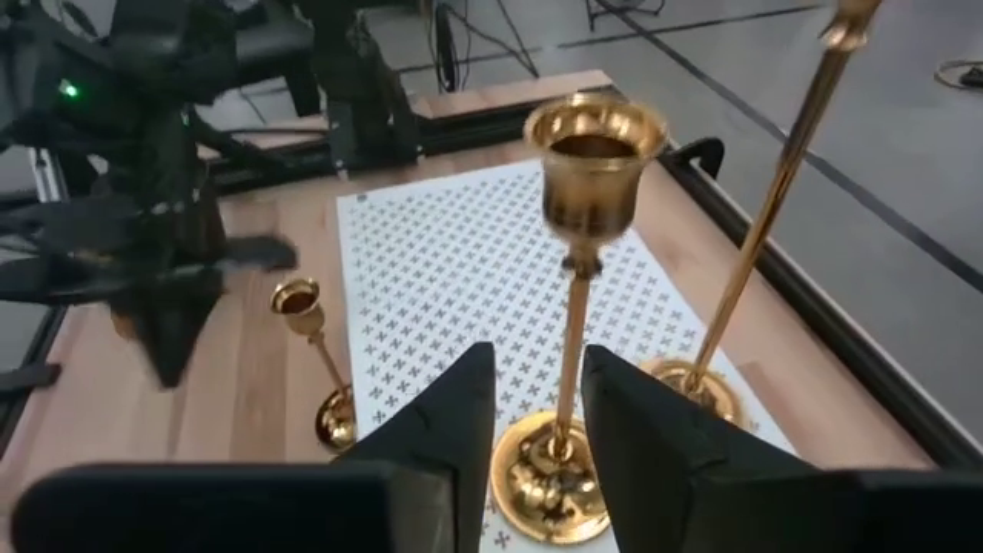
Determine if the end effector, advanced 8 centimetres along its pointing direction, would still be short of the small brass holder seen at (687, 377). Answer yes or no.
Yes.
Lining up with the small brass holder seen at (687, 377) — what's the left/right and up/down move for the gripper? Spell it out.
Right: nine centimetres / down: eight centimetres.
